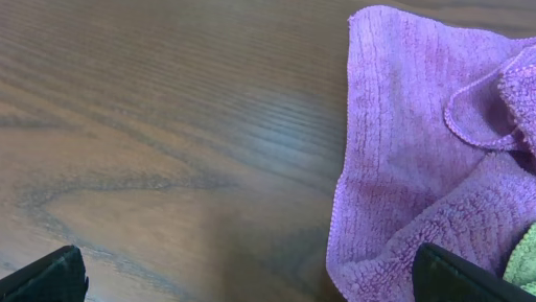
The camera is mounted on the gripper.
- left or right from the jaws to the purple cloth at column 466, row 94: right
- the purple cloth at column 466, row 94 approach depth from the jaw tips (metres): 0.15
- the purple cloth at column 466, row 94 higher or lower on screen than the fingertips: higher
